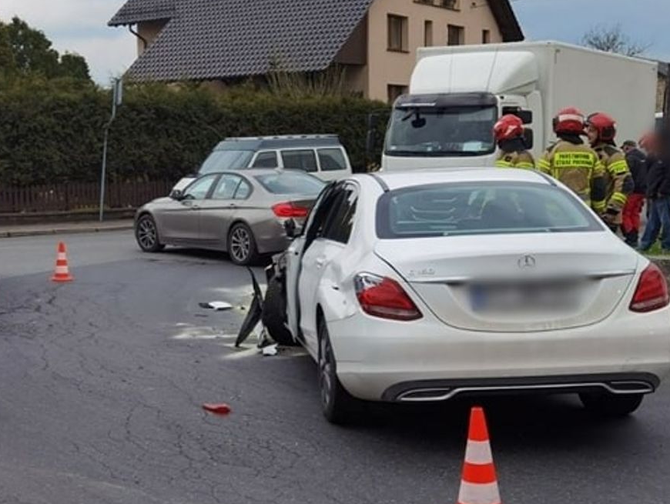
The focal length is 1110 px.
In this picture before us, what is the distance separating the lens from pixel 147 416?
6645 millimetres

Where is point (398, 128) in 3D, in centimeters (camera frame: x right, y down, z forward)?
(107, -209, 1878)

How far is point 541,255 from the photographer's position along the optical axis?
5712mm

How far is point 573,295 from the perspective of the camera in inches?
226

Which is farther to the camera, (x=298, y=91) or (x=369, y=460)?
(x=298, y=91)

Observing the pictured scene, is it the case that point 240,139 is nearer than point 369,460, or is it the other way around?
point 369,460

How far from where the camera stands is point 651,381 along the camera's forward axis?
5921 mm

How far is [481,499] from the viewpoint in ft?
15.7

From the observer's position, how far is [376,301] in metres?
5.75

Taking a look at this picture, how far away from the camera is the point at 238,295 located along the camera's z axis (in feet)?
39.3

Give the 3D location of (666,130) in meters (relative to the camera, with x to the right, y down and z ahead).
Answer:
(4.61, -1.71, 15.84)

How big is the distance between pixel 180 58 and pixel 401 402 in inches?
1257

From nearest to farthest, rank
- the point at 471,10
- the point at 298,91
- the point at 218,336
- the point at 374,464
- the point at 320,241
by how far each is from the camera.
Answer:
the point at 374,464 → the point at 320,241 → the point at 218,336 → the point at 298,91 → the point at 471,10

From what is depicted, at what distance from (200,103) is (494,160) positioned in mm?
11883

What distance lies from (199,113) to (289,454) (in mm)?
22027

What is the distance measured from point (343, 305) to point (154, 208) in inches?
427

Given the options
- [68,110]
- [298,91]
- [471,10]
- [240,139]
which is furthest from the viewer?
[471,10]

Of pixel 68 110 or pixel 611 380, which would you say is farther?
pixel 68 110

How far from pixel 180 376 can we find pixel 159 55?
30.9 m

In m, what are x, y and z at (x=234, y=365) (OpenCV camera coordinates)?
(-0.74, 0.84, 8.20)

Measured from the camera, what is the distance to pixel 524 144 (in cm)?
1024

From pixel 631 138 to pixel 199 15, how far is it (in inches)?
752

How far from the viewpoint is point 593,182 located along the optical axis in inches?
385
